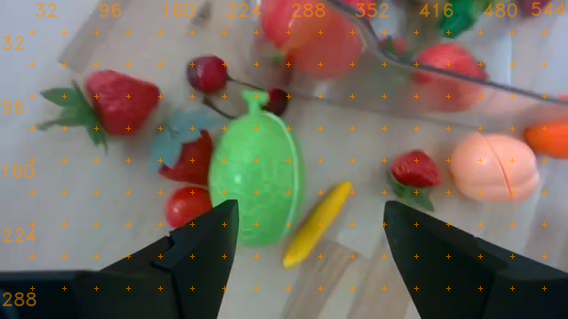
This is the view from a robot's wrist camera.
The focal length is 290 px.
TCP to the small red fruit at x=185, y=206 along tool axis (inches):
1.3
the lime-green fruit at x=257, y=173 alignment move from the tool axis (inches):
0.9 left / 0.2 up
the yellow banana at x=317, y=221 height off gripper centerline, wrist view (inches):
1.6 down
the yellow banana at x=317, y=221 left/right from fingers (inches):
0.4 right
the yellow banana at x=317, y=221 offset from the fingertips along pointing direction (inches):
2.4
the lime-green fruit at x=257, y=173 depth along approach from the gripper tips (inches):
1.2
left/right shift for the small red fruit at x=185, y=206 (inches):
2.4 left
